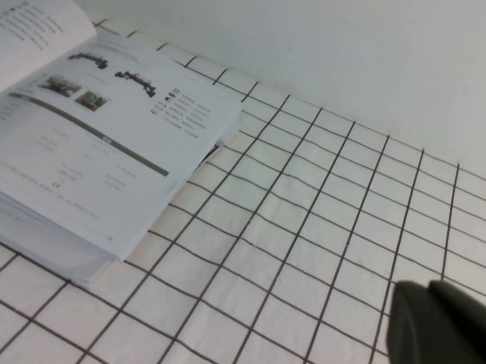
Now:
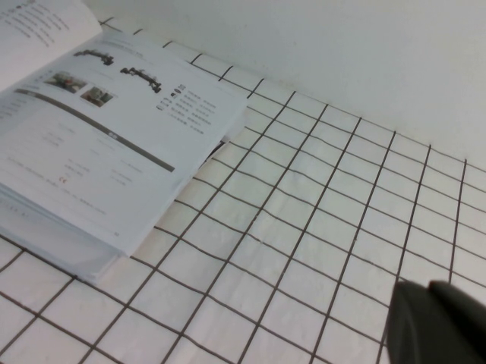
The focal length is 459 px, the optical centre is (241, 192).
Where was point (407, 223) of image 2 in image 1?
[399, 227]
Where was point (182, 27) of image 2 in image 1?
[177, 30]
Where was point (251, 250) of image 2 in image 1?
[245, 254]
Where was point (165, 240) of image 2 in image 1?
[159, 244]
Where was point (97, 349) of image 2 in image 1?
[90, 354]
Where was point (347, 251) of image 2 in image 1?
[340, 255]
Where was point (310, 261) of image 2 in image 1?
[303, 265]
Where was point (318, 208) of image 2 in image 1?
[311, 212]
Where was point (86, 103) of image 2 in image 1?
[81, 107]
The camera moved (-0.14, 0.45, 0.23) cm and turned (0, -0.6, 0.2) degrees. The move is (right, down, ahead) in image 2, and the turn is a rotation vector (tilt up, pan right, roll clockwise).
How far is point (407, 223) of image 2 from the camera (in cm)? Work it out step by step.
Match in image 1: (399, 227)
Lens distortion: small
With the camera's turn undone = (399, 227) rotated by (0, 0.6, -0.2) degrees = (405, 227)
Parallax in y = 227 - 223 = 4 px, too small to triangulate
Depth ≈ 48.6 cm
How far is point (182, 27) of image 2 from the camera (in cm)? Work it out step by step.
Match in image 1: (177, 30)
Lens distortion: small
With the camera's turn undone = (177, 30) rotated by (0, 0.6, -0.2) degrees = (181, 30)
Parallax in y = 30 - 27 = 3 px, too small to triangulate
Depth ≈ 61.9 cm
